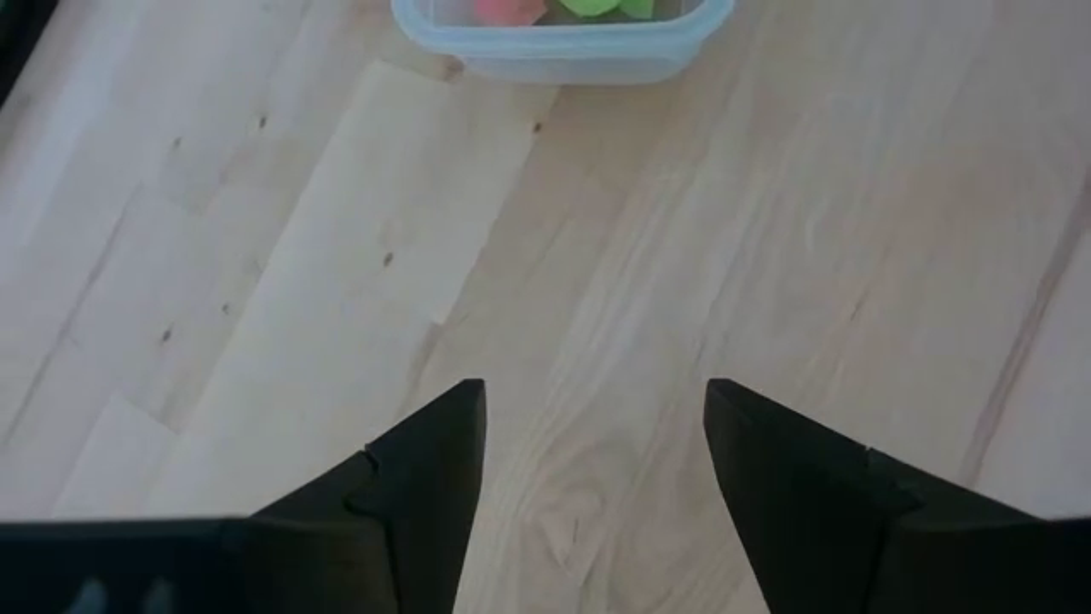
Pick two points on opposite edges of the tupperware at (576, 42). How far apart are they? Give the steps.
Actual size ≈ 9.8 cm
Edges: (415, 42), (704, 42)
Size in pixels = 704 − 415 = 289 px
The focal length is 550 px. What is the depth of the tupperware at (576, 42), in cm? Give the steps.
Distance from the camera = focal length × actual size / size in pixels = 550 × 9.8 / 289 = 18.7 cm
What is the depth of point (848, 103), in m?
0.20
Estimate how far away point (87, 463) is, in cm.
25.6
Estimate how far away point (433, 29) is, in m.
0.19
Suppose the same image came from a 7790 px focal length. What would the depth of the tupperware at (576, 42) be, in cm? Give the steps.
Distance from the camera = focal length × actual size / size in pixels = 7790 × 9.8 / 289 = 264.2 cm
